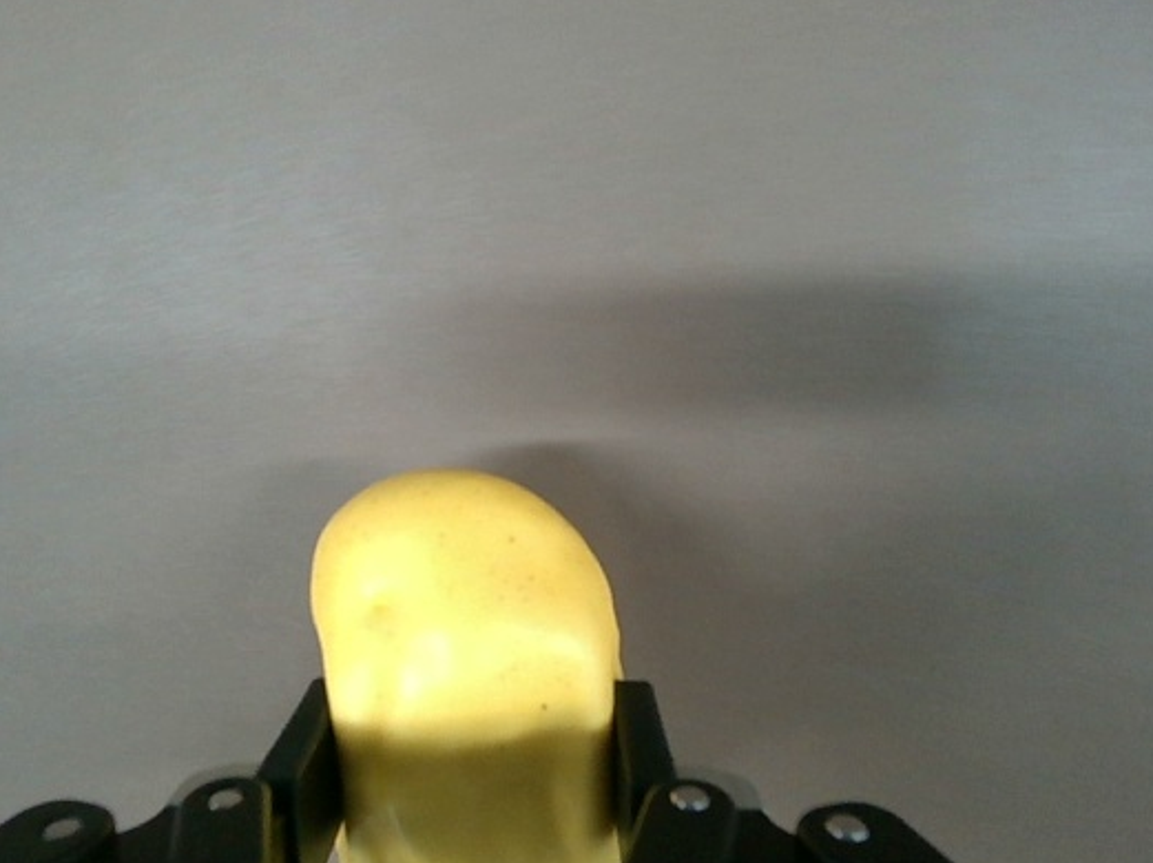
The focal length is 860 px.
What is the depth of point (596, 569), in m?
0.152
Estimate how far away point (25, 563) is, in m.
0.205
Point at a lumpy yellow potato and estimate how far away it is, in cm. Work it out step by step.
Location: (463, 600)
Edges: (335, 732), (612, 701)
Size in pixels = √((612 − 335)² + (732 − 701)²) = 279 px
Actual size ≈ 4.5 cm
Depth = focal length × actual size ÷ size in pixels = 860 × 4.5 ÷ 279 = 13.9 cm
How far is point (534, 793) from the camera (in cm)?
13.6
